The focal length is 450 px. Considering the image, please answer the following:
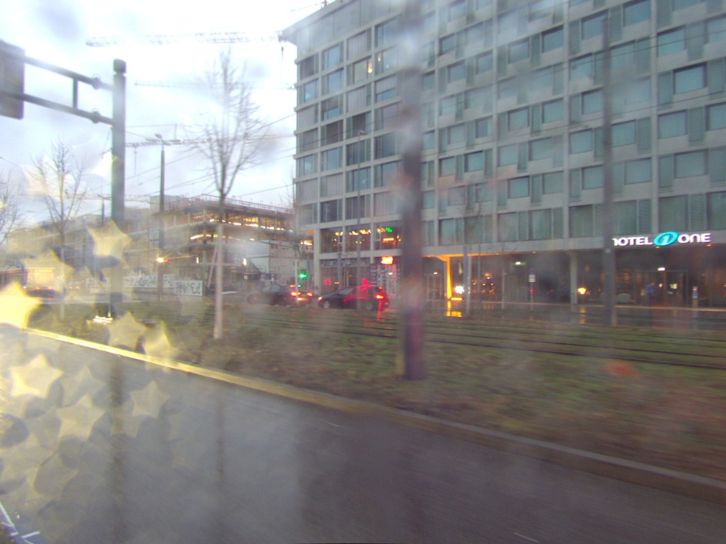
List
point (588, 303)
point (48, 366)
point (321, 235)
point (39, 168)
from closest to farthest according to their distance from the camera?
1. point (48, 366)
2. point (39, 168)
3. point (588, 303)
4. point (321, 235)

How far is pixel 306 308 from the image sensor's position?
2419cm

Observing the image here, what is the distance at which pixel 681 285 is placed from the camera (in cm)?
3279

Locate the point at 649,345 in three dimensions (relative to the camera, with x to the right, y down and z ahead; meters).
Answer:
(5.87, 1.47, 9.43)

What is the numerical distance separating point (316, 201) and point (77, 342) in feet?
153

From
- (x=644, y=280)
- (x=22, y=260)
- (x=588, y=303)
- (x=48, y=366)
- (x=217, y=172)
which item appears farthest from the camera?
(x=588, y=303)

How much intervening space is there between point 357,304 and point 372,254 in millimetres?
28482

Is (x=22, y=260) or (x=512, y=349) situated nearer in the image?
(x=512, y=349)

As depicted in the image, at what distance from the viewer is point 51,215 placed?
630 inches

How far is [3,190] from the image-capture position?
74.6ft

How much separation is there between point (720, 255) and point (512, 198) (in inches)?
571

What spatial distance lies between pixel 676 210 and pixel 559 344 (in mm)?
29132

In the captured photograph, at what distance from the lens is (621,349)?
28.3 feet

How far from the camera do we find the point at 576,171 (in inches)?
1373

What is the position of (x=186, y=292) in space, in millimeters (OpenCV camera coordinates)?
(-24909, 2791, 63340)

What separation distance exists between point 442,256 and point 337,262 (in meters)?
15.0

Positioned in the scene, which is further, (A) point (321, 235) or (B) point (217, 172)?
(A) point (321, 235)

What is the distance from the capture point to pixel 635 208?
1282 inches

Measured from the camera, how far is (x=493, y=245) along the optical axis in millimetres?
38882

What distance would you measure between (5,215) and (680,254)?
41.8 m

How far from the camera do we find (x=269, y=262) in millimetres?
74336

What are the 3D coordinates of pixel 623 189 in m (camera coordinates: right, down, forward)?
(18.70, -5.80, 32.96)

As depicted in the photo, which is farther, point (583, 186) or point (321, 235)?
point (321, 235)
